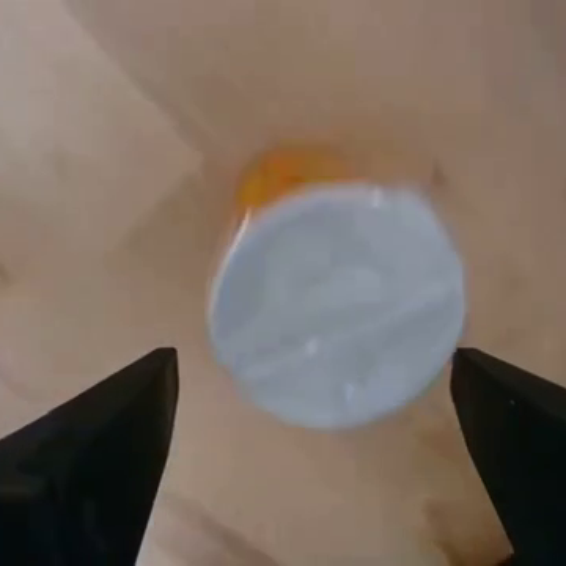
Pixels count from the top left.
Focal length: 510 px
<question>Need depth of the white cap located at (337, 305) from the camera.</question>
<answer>Roughly 8.9 centimetres from the viewpoint.</answer>
